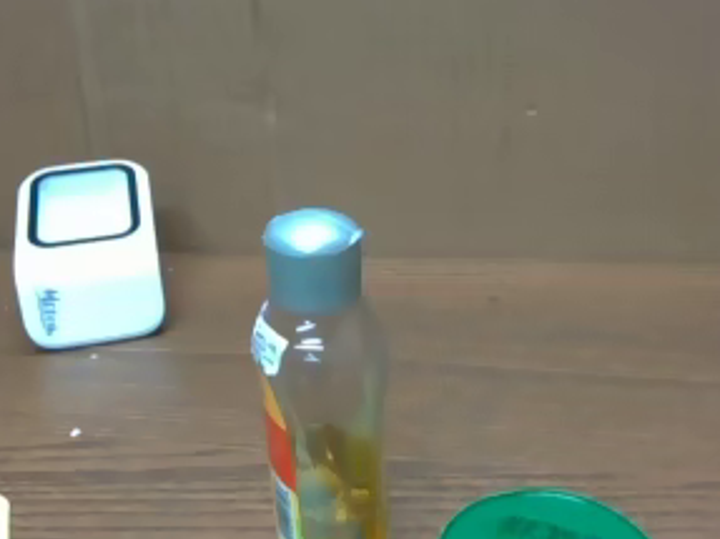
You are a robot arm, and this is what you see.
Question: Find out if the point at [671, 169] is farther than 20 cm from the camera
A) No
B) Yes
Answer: B)

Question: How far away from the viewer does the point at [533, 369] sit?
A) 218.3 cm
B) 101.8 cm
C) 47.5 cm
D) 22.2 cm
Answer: C)

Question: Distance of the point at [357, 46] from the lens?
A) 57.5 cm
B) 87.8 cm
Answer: A)

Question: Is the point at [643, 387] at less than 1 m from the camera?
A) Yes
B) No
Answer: A)

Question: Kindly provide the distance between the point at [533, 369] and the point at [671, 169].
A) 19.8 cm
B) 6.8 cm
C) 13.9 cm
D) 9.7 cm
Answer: A)

